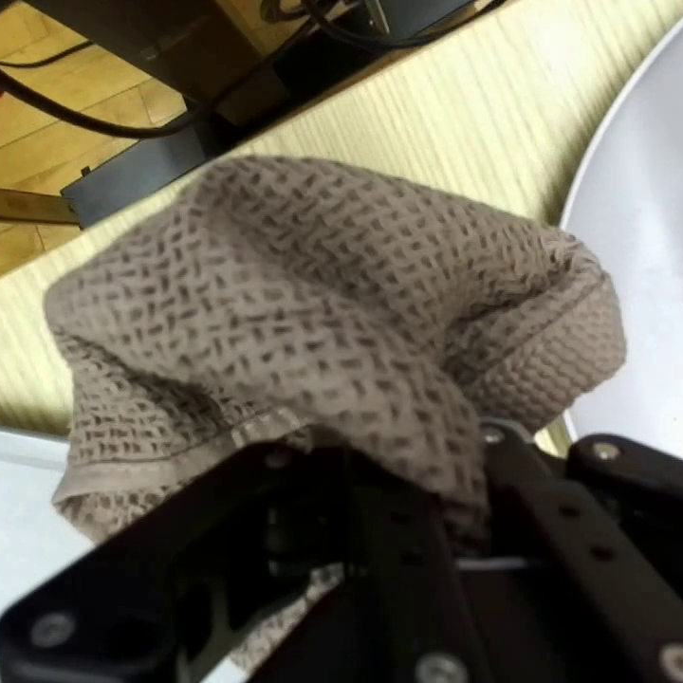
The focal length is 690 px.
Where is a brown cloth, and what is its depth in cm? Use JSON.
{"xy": [335, 300], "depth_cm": 12.7}
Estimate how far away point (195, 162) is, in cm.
95.4
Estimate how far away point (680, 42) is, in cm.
23.0
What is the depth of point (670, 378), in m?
0.251
